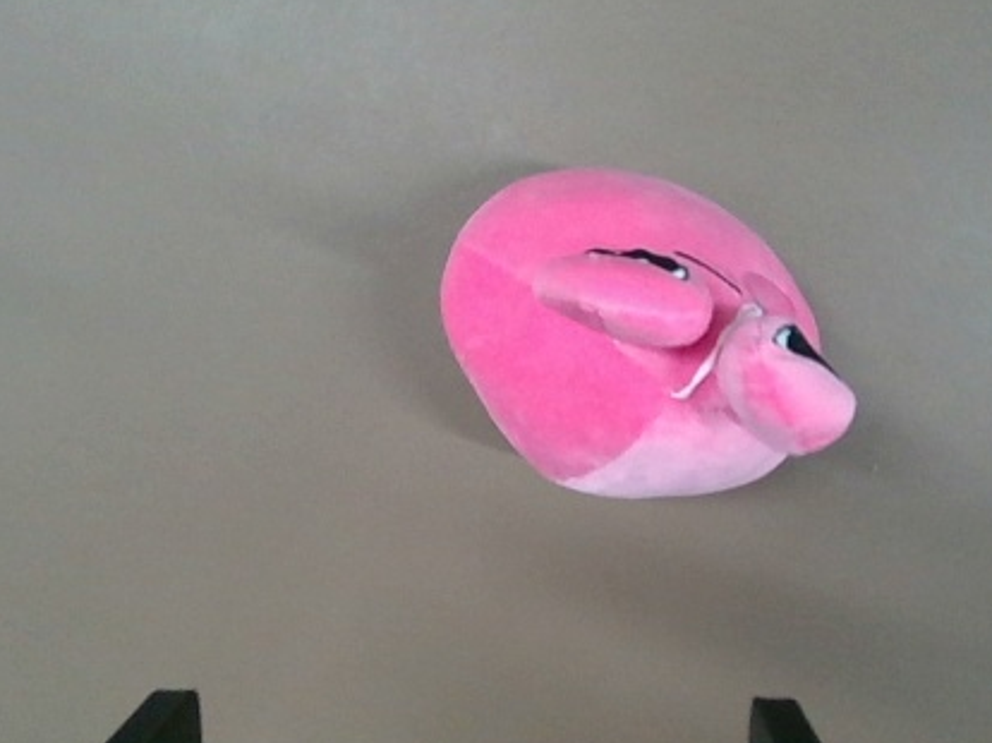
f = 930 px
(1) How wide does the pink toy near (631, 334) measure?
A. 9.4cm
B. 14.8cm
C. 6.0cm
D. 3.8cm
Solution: B
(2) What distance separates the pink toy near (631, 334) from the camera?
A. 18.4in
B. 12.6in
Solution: B
